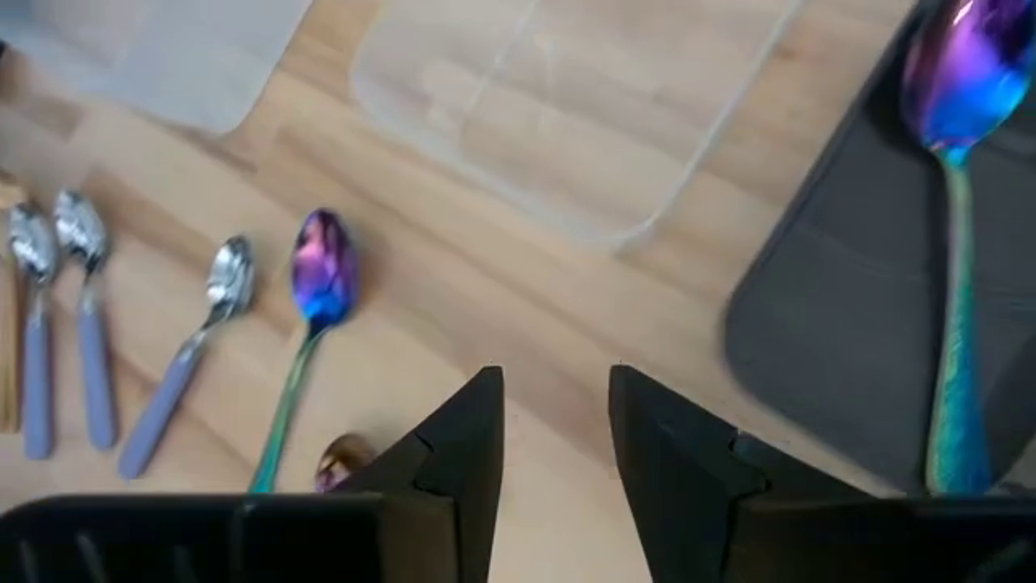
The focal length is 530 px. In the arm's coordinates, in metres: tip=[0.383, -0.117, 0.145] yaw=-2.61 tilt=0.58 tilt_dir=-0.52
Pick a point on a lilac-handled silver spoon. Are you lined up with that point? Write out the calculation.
Lilac-handled silver spoon: pixel (81, 232)
Spot straight below the gripper: (631, 373)
Offset right in the picture: about -0.336 m
Offset up in the picture: about 0.084 m
Picture right, in the arm's axes = (cos(yaw), sin(yaw)) = (cos(-2.61), sin(-2.61)) = (-0.862, -0.507)
Picture up, in the arm's axes = (-sin(yaw), cos(yaw)) = (0.507, -0.862)
Move = offset right * picture right + offset up * picture up = -0.336 * (-0.862, -0.507) + 0.084 * (0.507, -0.862) = (0.332, 0.098) m
New position = tip + move = (0.383, -0.117) + (0.332, 0.098) = (0.715, -0.019) m
Distance to move = sqrt(0.332^2 + 0.098^2) = 0.346 m
Lined up (within 0.02 m)? 0.346 >= 0.02, so no
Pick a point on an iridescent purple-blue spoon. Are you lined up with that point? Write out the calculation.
Iridescent purple-blue spoon: pixel (968, 62)
Spot straight below the gripper: (631, 373)
Offset right in the picture: about 0.127 m
Offset up in the picture: about 0.115 m
Picture right, in the arm's axes = (cos(yaw), sin(yaw)) = (cos(-2.61), sin(-2.61)) = (-0.862, -0.507)
Picture up, in the arm's axes = (-sin(yaw), cos(yaw)) = (0.507, -0.862)
Move = offset right * picture right + offset up * picture up = 0.127 * (-0.862, -0.507) + 0.115 * (0.507, -0.862) = (-0.051, -0.164) m
New position = tip + move = (0.383, -0.117) + (-0.051, -0.164) = (0.332, -0.281) m
Distance to move = sqrt((-0.051)^2 + (-0.164)^2) = 0.172 m
Lined up (within 0.02 m)? 0.172 >= 0.02, so no
